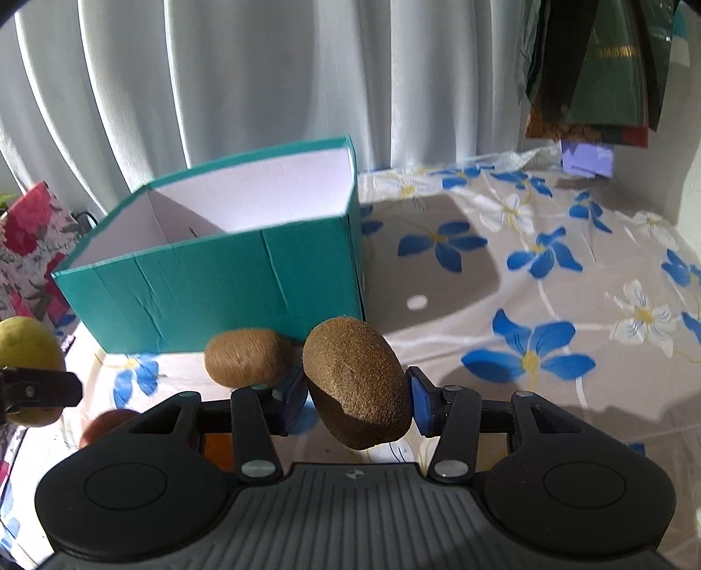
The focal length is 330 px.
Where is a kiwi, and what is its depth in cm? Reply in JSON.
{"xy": [359, 388], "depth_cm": 11.3}
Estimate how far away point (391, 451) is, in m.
0.186
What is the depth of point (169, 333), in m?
0.250
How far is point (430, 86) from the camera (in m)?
0.430
